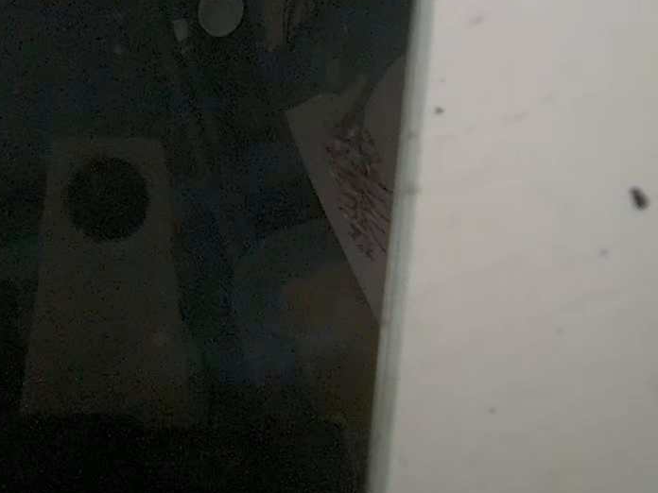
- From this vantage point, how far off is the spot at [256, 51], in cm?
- About 8.9 cm
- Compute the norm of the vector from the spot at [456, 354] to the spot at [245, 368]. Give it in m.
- About 0.035 m
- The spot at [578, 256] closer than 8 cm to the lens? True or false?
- False
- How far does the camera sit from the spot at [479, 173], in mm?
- About 110 mm
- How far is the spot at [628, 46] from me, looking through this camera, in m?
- About 0.117 m
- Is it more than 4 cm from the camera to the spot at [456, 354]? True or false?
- True
